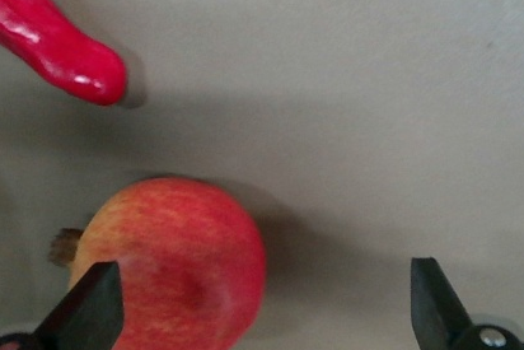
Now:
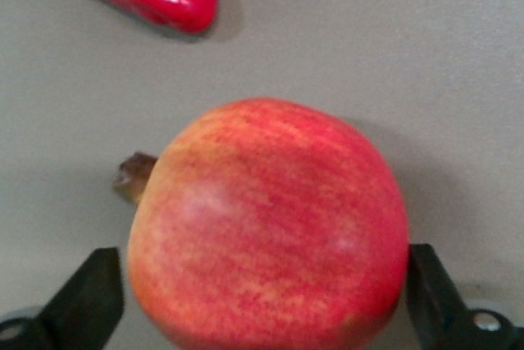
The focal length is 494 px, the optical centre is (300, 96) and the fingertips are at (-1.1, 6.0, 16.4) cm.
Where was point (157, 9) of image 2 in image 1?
[77, 92]
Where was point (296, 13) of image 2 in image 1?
[190, 88]
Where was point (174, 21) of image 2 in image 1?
[92, 100]
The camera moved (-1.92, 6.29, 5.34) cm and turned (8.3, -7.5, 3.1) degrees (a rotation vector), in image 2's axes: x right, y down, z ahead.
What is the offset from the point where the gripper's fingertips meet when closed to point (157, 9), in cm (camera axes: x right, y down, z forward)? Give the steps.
Match in image 1: (77, 92)
Lens distortion: small
Without the rotation = (77, 92) rotated by (-8.3, 7.5, -3.1) degrees = (151, 172)
Shift in y = 172 - 9 = 163 px
Pixels from centre = 172 - 96 = 76 px
Depth = (focal length * move down - pixels from centre * move ahead) / shift = (494 * 6.29 - 76 * 5.34) / 163 = (3107.26 - 405.84) / 163 = 2701.42 / 163 = 16.6 cm
Right of the camera = (x - centre x) * depth / focal length = (157 - 300) * 16.6 / 494 = -4.8 cm
Down from the camera = (y - centre y) * depth / focal length = (9 - 96) * 16.6 / 494 = -2.9 cm
Offset = (right, down, depth) - fingertips = (-4.8, -2.9, 16.6) - (-1.1, 6.0, 16.4) = (-3.7, -8.9, 0.2) cm
Between the fingers? no
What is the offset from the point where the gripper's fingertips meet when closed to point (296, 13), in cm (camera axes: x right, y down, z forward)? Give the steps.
Match in image 1: (190, 88)
Lens distortion: small
Without the rotation = (190, 88) rotated by (-8.3, 7.5, -3.1) degrees = (257, 164)
Shift in y = 164 - 13 = 151 px
Pixels from centre = 164 - 96 = 68 px
Depth = (focal length * move down - pixels from centre * move ahead) / shift = (494 * 6.29 - 68 * 5.34) / 151 = (3107.26 - 363.12) / 151 = 2744.14 / 151 = 18.2 cm
Right of the camera = (x - centre x) * depth / focal length = (296 - 300) * 18.2 / 494 = -0.1 cm
Down from the camera = (y - centre y) * depth / focal length = (13 - 96) * 18.2 / 494 = -3.1 cm
Offset = (right, down, depth) - fingertips = (-0.1, -3.1, 18.2) - (-1.1, 6.0, 16.4) = (1.0, -9.1, 1.8) cm
Between the fingers? no
